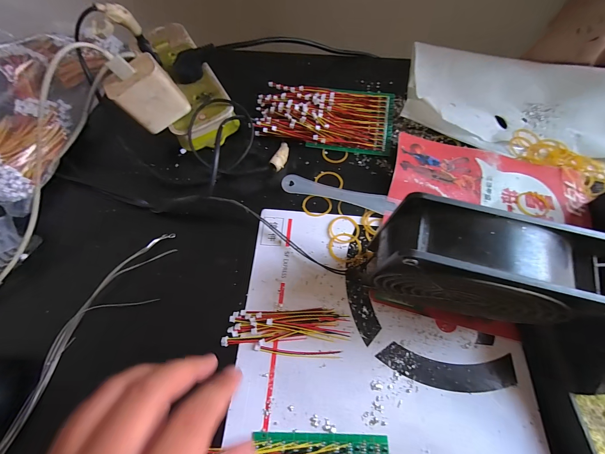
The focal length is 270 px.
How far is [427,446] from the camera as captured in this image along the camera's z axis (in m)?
0.204

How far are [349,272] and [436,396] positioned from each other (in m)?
0.120

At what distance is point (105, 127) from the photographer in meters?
0.323

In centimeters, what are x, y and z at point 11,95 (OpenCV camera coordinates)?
(-31.1, -14.0, 28.9)

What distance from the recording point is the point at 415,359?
0.750 ft

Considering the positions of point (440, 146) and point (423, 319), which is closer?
point (423, 319)

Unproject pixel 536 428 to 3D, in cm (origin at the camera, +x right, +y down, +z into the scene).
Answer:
(17.8, 15.3, 20.7)

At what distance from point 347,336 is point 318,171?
0.580ft

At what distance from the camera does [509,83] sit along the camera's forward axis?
1.199 feet

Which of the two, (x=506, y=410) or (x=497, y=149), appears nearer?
(x=506, y=410)

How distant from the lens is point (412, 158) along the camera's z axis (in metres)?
0.295

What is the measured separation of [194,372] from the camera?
166 millimetres

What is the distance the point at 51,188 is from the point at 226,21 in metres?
0.805

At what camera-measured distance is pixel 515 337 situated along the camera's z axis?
0.233 meters

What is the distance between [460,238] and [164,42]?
1.355ft

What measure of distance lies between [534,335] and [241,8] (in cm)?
104.2

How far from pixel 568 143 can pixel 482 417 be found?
0.319 m

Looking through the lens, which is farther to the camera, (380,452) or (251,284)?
(251,284)

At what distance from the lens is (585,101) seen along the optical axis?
33.7 centimetres

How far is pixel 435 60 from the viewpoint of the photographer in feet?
1.213

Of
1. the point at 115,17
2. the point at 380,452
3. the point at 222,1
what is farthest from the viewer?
the point at 222,1

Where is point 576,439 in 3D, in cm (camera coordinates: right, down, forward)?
(19.4, 15.0, 19.2)

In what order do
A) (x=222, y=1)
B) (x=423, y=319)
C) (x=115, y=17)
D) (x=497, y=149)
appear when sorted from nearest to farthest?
(x=423, y=319) < (x=115, y=17) < (x=497, y=149) < (x=222, y=1)
